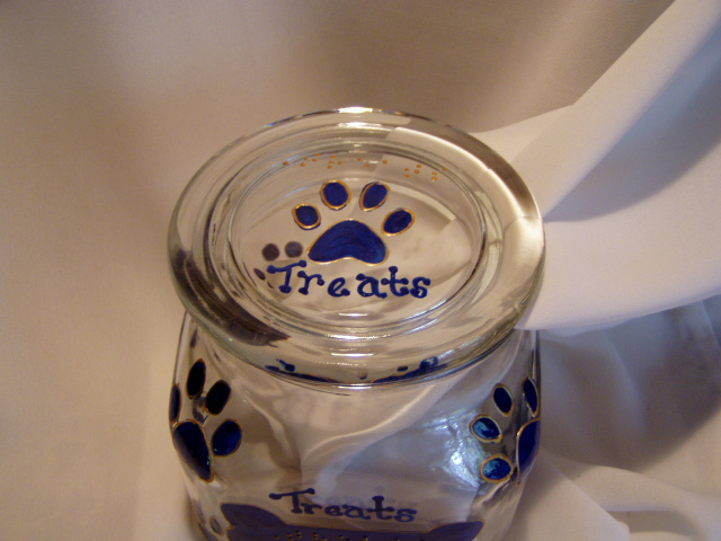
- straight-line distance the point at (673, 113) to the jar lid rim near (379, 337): 14.2 cm
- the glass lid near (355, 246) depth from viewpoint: 34.9 cm
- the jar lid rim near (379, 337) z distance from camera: 29.8 cm
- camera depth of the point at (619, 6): 38.8 cm
